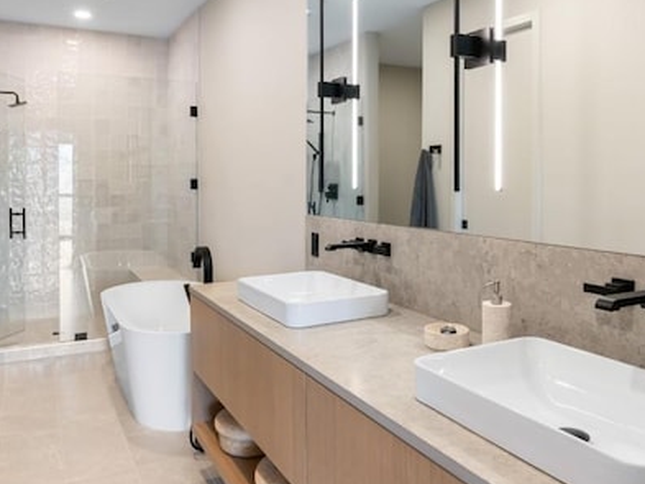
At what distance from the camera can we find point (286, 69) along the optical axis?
2.97 metres

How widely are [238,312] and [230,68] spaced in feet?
7.39

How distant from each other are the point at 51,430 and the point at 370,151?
225 centimetres

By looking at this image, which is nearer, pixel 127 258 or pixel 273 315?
pixel 273 315

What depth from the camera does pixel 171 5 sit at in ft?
14.4

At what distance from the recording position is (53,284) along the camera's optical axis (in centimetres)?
458

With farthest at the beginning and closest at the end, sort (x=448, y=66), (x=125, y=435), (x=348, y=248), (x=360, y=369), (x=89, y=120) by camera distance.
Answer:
(x=89, y=120) → (x=125, y=435) → (x=348, y=248) → (x=448, y=66) → (x=360, y=369)

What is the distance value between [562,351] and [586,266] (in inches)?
8.9

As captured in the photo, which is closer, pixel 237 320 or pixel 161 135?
pixel 237 320

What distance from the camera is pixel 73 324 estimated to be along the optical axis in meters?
4.58

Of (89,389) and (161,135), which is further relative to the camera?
(161,135)

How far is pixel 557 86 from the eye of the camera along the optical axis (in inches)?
60.3

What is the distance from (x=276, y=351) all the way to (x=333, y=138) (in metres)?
1.22

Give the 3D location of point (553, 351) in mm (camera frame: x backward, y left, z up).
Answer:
(-1365, -557, -264)

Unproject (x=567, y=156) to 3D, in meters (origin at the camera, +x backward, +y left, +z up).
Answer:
(-1.52, -0.66, 0.23)

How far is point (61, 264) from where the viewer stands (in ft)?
15.1

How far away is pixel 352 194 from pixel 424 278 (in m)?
0.63

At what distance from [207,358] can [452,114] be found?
1370 millimetres

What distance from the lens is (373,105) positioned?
232cm

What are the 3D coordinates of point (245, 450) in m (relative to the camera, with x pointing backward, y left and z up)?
(-2.31, 0.31, -0.83)

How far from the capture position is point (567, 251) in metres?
1.46

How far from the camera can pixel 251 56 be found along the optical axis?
344 centimetres

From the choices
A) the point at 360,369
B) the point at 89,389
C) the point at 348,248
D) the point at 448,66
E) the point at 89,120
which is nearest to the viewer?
the point at 360,369
